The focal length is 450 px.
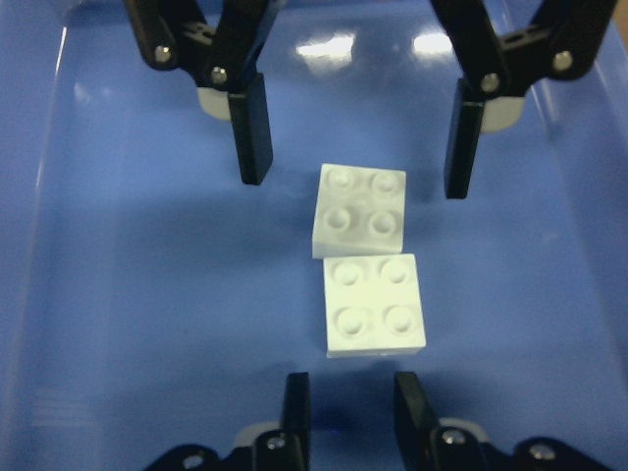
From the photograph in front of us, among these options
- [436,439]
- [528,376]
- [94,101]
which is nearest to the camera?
[436,439]

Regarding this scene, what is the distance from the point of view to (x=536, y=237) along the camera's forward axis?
0.580ft

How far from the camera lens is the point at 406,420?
12.9cm

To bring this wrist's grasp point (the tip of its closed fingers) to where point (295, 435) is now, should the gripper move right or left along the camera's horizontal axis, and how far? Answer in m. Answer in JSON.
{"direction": "left", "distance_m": 0.018}

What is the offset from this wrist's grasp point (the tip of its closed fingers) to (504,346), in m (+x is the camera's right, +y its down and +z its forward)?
(0.055, -0.018, 0.002)

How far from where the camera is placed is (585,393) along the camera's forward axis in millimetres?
156

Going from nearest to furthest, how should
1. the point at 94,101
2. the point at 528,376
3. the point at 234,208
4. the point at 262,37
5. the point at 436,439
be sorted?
1. the point at 436,439
2. the point at 262,37
3. the point at 528,376
4. the point at 234,208
5. the point at 94,101

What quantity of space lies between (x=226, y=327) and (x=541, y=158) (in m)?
0.14

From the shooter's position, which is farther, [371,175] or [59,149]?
[59,149]

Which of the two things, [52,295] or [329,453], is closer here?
[329,453]

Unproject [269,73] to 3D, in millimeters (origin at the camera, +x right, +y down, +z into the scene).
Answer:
(-22, -75, 208)

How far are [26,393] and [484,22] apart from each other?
0.615 ft

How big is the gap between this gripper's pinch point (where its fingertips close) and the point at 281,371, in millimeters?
27

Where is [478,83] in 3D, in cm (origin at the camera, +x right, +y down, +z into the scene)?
(4.7, -4.4, 13.1)

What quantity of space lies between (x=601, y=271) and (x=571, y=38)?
0.09 metres

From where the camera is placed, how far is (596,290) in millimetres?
168

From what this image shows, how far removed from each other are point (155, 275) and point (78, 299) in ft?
0.10

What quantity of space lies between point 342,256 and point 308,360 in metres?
0.04

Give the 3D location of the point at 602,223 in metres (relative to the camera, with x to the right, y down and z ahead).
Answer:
(0.106, -0.005, 0.168)

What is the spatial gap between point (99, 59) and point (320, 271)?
0.481 feet

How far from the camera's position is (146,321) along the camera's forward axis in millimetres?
168

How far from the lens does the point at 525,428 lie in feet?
0.50

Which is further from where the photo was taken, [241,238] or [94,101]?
[94,101]

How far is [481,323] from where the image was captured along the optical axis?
16.6 cm

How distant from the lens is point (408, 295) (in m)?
0.15

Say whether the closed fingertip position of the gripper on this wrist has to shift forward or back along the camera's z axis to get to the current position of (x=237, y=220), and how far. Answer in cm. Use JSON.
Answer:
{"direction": "forward", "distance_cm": 2.2}

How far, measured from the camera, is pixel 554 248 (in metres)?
0.17
